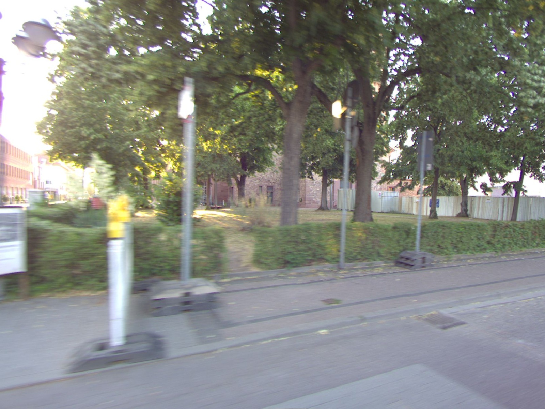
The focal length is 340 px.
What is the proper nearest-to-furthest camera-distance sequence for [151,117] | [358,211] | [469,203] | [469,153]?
1. [151,117]
2. [358,211]
3. [469,153]
4. [469,203]

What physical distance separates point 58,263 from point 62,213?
514cm

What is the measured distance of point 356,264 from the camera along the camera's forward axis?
704cm

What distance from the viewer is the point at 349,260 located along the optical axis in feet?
24.0

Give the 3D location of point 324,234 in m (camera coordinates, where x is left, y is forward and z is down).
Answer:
(-1.13, 7.17, 0.62)

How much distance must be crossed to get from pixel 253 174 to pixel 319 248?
127 ft

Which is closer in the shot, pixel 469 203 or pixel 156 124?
pixel 156 124

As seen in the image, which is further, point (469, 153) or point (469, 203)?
point (469, 203)

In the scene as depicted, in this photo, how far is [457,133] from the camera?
16567 millimetres

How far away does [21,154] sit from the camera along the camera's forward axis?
59.4 m

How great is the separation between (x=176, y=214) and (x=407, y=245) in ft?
29.4

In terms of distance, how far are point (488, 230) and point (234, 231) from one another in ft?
26.1

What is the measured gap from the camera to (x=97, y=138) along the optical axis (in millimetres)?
18233

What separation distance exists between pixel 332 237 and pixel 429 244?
3075mm

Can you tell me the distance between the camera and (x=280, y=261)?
6.90 meters

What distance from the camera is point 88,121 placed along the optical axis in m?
17.7

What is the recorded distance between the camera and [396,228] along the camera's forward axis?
8.12 m

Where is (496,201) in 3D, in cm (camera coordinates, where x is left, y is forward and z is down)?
(-1966, 2805, -26)

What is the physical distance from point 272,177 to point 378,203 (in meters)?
23.0

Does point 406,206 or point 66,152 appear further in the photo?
point 406,206

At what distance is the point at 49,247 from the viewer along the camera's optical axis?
5.28 m

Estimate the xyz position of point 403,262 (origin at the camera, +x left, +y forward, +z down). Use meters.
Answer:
(-3.00, 7.49, 1.28)

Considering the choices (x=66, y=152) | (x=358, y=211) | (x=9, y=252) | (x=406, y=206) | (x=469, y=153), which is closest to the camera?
(x=9, y=252)
